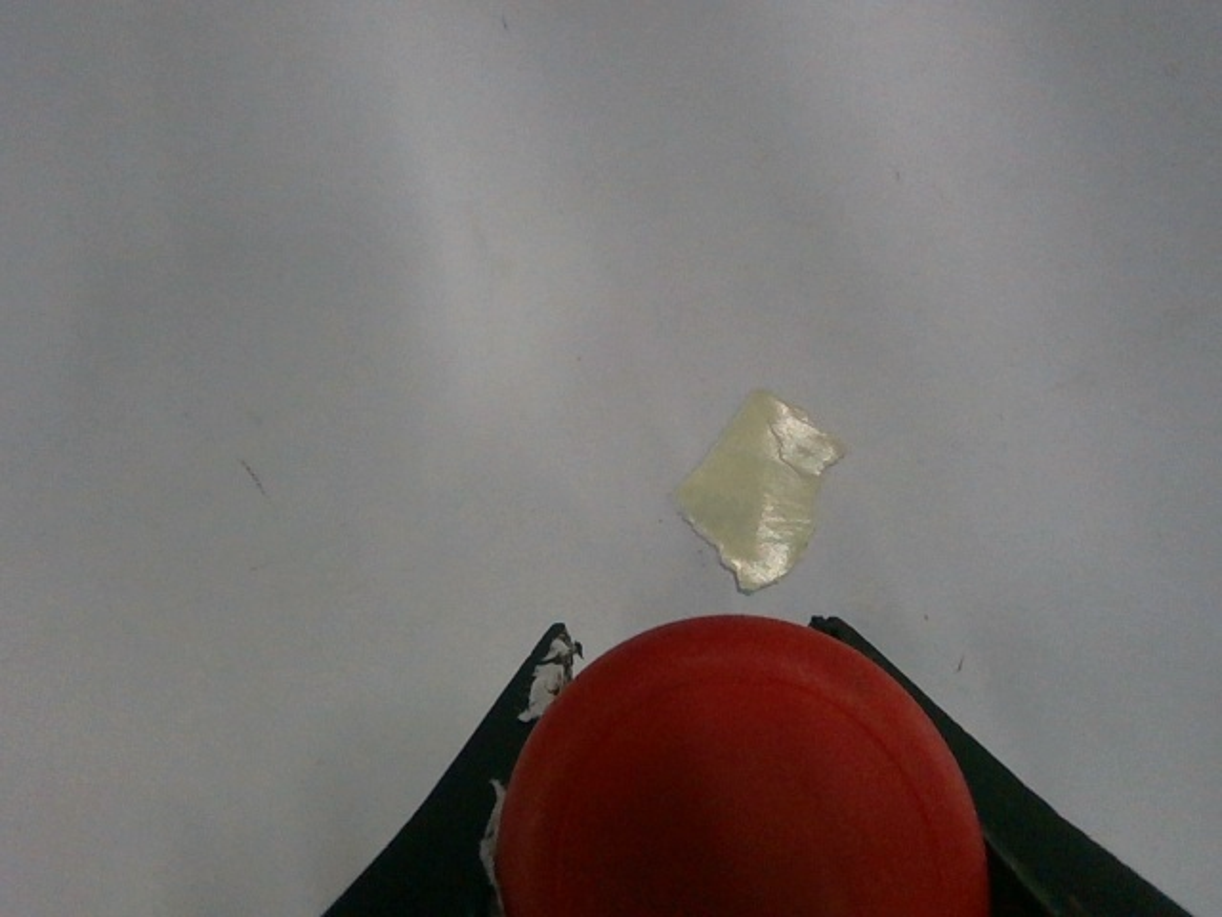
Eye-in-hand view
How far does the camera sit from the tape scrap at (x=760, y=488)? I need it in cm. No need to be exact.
15
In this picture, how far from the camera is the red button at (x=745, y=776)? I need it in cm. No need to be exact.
6
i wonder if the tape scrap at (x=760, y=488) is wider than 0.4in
Yes
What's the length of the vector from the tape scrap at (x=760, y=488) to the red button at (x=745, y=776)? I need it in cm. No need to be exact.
9
